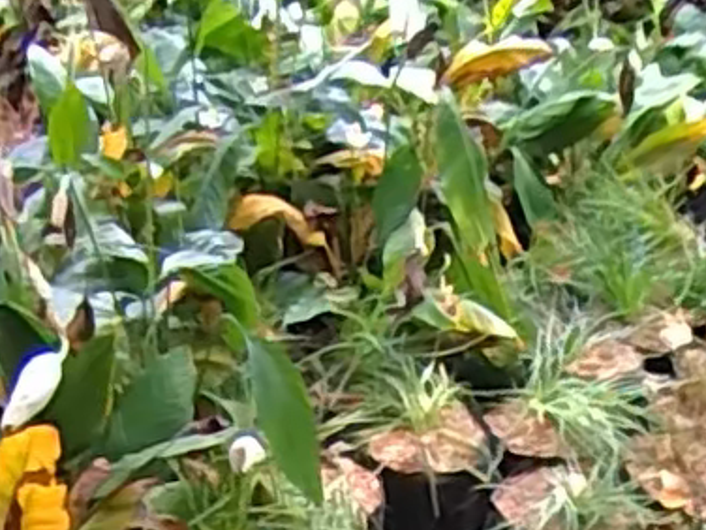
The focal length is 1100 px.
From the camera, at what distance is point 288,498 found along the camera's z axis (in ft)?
3.485

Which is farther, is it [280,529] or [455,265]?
[455,265]

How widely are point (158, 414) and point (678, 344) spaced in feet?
2.330

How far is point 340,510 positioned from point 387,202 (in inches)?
19.49

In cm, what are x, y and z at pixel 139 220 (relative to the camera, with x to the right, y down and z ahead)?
(-27.6, -5.7, 142.3)

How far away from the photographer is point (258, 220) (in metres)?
1.338

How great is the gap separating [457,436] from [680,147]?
2.488 feet

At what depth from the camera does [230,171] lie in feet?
4.554

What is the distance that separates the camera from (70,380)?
101.5 centimetres

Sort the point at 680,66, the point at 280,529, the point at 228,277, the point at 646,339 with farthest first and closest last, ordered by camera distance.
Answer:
1. the point at 680,66
2. the point at 646,339
3. the point at 228,277
4. the point at 280,529

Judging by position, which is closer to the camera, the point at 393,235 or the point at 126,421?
the point at 126,421

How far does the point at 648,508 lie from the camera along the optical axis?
1.091 metres

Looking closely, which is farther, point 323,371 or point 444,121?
point 444,121

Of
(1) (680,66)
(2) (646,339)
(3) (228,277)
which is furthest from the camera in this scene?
(1) (680,66)

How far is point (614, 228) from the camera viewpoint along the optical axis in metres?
1.519

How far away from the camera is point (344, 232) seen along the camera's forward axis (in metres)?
1.457

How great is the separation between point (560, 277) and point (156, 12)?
0.998 m

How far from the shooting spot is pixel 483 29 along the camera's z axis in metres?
1.762

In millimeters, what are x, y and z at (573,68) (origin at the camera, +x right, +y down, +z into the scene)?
(362, -321, 1809)

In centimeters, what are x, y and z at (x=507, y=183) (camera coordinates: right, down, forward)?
(24.4, -12.8, 173.1)

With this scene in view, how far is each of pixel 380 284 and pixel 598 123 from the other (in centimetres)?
51.1

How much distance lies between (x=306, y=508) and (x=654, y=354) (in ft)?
1.768

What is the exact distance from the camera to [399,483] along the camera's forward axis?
1.155 m
